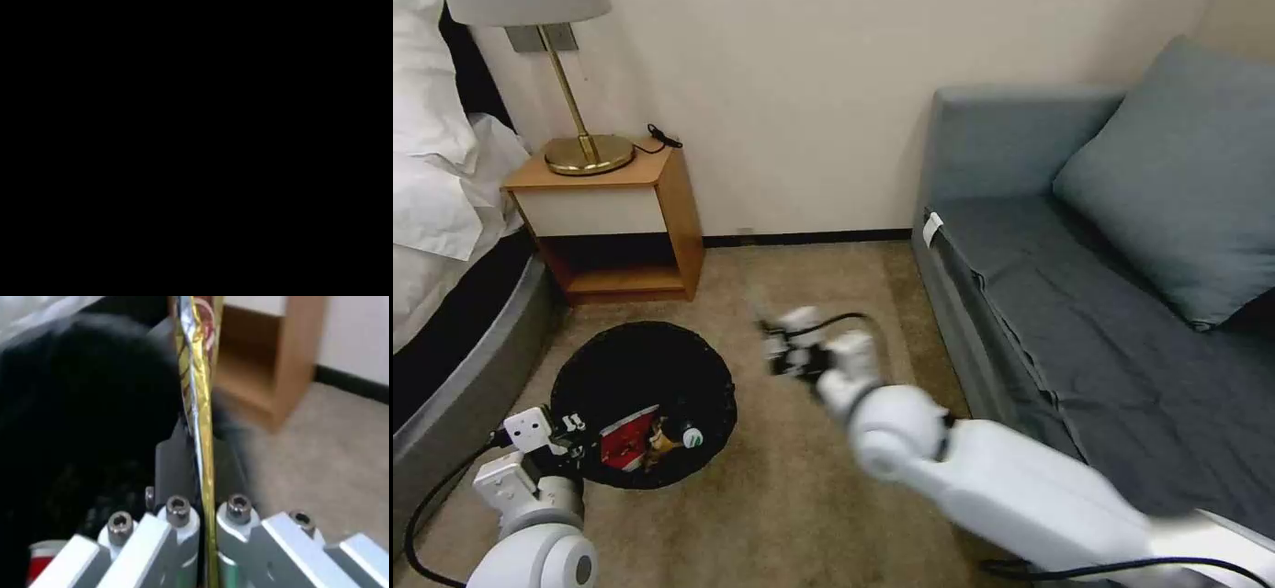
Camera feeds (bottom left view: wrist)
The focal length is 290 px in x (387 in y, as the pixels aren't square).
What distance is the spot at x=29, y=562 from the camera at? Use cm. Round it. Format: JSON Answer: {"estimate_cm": 27}
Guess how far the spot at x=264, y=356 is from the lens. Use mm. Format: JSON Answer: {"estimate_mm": 1072}
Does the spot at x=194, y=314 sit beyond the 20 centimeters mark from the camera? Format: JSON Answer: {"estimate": false}
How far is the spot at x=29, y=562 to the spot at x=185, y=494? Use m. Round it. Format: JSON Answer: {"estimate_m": 0.24}
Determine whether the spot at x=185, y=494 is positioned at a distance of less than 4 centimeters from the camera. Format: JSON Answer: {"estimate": false}
